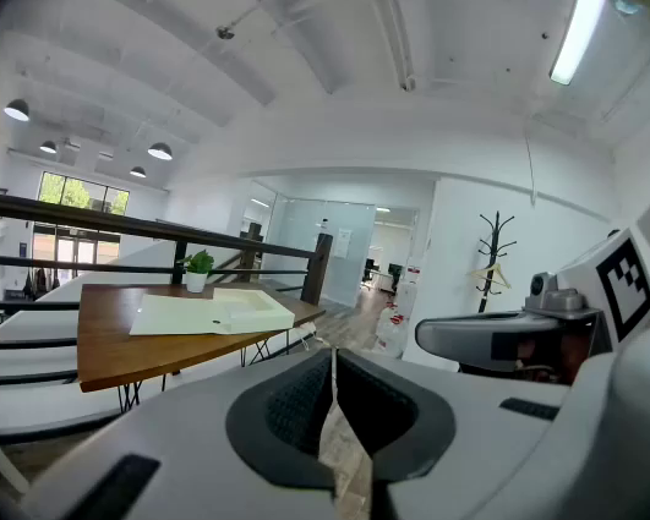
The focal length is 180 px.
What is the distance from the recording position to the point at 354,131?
212.6cm

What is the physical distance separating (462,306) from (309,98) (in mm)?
3743

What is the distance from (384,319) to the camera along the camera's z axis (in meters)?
2.553

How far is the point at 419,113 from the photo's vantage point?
1766mm

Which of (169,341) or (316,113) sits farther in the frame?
(316,113)

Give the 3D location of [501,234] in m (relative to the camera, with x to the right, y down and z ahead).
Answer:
(1.631, -0.244, 1.298)

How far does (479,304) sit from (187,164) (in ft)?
22.607

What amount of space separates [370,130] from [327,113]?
843 millimetres

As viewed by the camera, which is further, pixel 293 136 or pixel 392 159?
pixel 293 136

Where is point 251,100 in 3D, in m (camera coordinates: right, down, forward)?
(-1.494, -3.179, 2.893)

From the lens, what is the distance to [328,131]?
7.573 feet

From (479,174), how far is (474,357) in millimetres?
2227

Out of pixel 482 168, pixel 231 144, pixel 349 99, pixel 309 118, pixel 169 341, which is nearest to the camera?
pixel 169 341

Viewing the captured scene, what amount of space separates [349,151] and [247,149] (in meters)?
2.163

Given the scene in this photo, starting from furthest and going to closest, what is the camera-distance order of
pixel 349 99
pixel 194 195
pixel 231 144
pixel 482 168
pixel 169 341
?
pixel 194 195
pixel 231 144
pixel 349 99
pixel 482 168
pixel 169 341

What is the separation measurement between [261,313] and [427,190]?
3.915 meters

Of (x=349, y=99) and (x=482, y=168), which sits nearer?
(x=482, y=168)

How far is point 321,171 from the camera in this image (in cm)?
244.8

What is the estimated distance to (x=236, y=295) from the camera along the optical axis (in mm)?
805

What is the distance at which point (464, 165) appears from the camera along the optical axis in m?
1.527

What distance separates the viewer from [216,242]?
1014 mm

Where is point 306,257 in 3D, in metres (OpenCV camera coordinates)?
(-0.196, -0.026, 1.950)

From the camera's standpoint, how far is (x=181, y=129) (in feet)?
10.936
